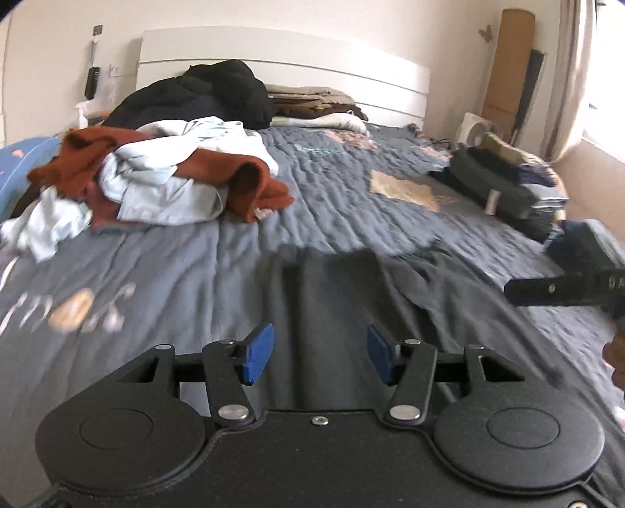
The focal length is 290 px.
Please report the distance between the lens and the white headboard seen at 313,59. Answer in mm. ~1238 millimetres
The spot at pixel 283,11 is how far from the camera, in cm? ~107.2 centimetres
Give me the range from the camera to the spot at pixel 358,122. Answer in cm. ~125.7 centimetres
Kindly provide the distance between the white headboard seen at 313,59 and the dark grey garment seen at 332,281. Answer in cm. ~137.7 centimetres
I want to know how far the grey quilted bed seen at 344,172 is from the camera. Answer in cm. ~74.5 centimetres
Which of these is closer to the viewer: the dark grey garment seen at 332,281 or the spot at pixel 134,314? the spot at pixel 134,314
